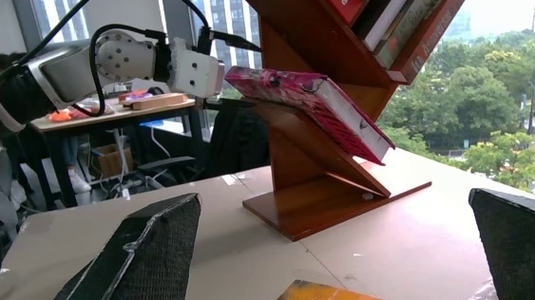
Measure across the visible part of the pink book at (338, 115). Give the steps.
Physical span ≈ 19.3 cm
Edges: (255, 69), (394, 147)
Span in the image = √((394 − 255)² + (147 − 69)²) = 159 px
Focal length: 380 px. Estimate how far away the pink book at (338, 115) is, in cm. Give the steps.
Distance = focal length × physical span ÷ span in the image = 380 × 19.3 ÷ 159 = 46.1 cm
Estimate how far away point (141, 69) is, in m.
0.445
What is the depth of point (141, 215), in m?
0.080
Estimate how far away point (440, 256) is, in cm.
44.4
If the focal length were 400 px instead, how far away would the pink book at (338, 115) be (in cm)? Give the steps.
Distance = focal length × physical span ÷ span in the image = 400 × 19.3 ÷ 159 = 48.6 cm
